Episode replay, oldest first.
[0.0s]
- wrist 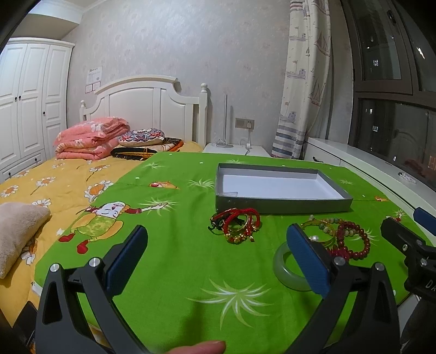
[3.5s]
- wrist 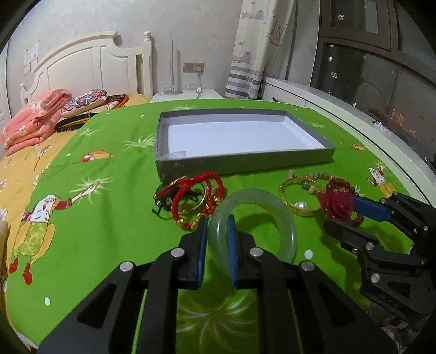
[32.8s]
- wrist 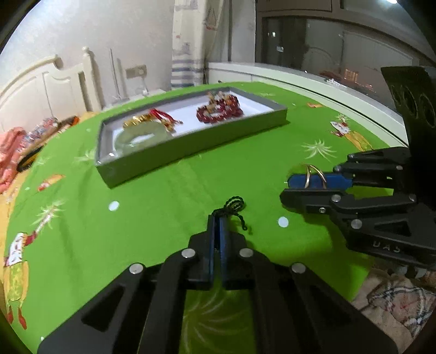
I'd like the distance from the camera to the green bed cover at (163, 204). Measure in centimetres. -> 15.0
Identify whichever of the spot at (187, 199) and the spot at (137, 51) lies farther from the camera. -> spot at (137, 51)
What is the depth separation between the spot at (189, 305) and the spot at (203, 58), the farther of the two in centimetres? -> 72.2
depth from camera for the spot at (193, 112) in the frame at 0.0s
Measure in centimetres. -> 145.5
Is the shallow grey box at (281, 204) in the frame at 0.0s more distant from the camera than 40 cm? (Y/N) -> N
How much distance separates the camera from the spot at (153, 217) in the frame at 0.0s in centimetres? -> 26.0
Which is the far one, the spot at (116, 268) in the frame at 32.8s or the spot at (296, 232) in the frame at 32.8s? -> spot at (296, 232) in the frame at 32.8s
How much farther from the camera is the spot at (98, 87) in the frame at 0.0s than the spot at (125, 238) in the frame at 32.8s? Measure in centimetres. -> 125.0
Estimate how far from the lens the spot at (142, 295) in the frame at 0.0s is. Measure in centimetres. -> 13.2
